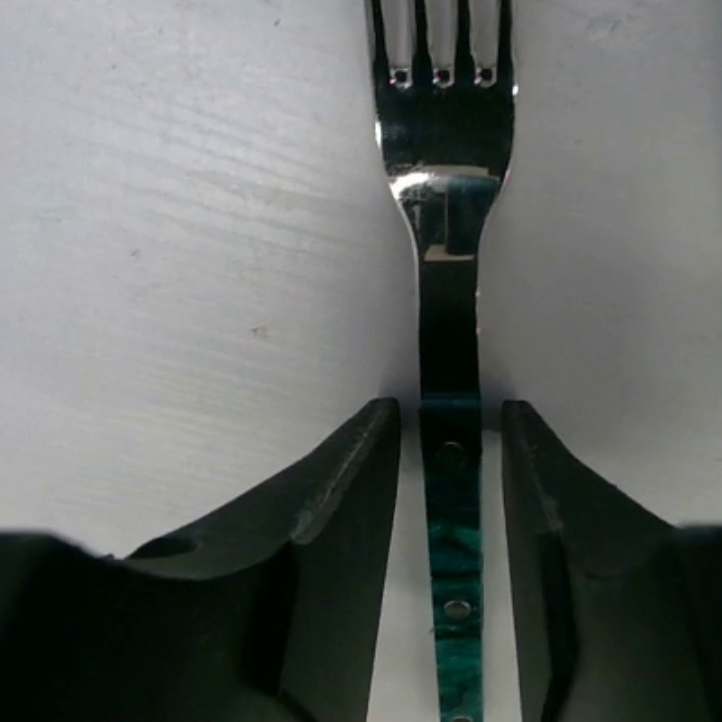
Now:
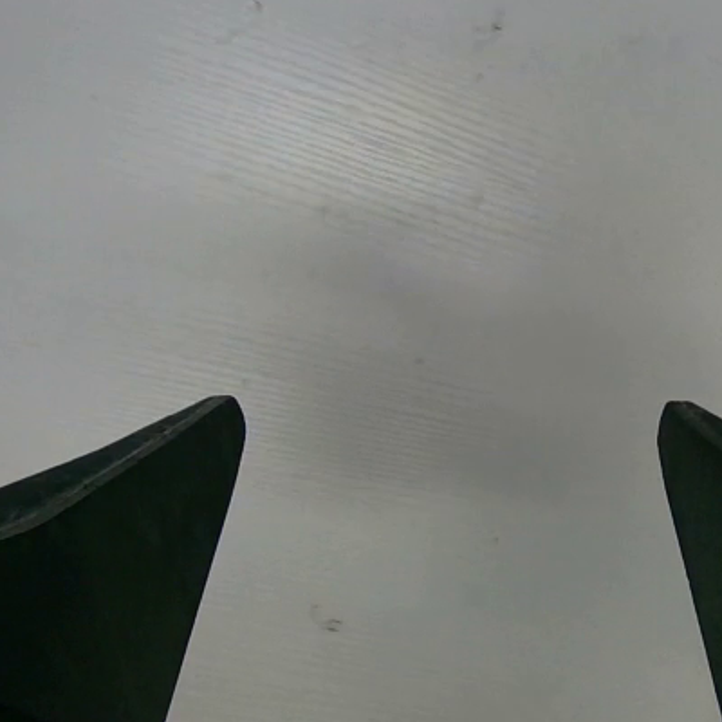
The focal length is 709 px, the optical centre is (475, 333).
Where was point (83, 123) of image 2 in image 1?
out of view
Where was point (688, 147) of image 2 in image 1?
out of view
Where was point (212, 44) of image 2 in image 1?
out of view
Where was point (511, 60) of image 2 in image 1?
out of view
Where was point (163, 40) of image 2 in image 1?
out of view
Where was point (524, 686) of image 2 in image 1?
out of view
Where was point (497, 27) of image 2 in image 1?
out of view
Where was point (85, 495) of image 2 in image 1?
on the gripper
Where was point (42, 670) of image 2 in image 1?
on the gripper
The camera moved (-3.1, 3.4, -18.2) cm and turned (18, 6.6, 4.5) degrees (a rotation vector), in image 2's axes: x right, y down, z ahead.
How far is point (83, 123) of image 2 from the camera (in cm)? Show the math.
In image 1: out of view, so can't triangulate
Estimated depth ~ 27.3 cm
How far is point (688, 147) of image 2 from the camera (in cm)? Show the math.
In image 1: out of view, so can't triangulate
Estimated depth ~ 30.9 cm
